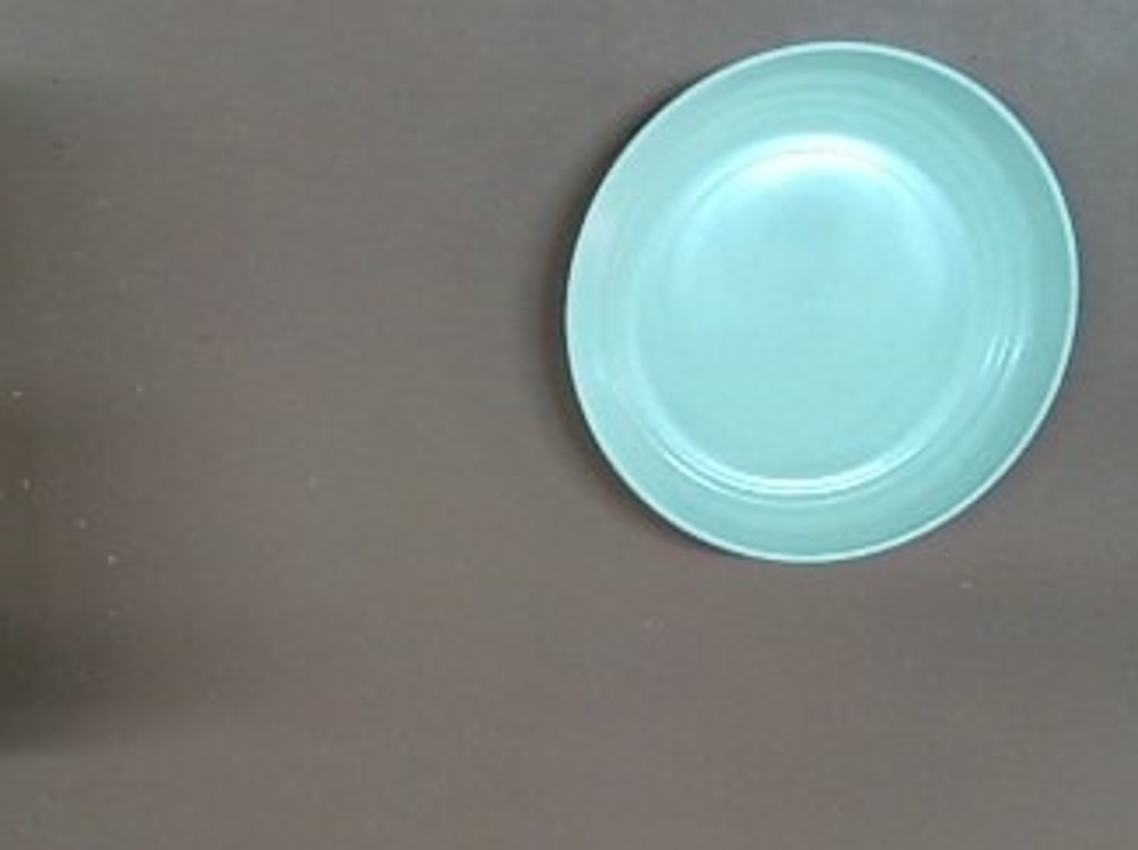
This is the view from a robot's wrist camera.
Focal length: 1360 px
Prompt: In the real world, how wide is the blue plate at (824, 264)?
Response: 0.198 metres.

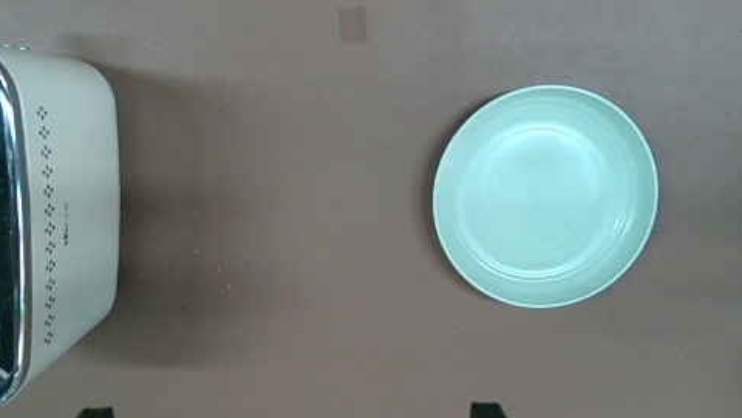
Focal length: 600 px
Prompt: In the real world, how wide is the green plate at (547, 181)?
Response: 0.200 metres.

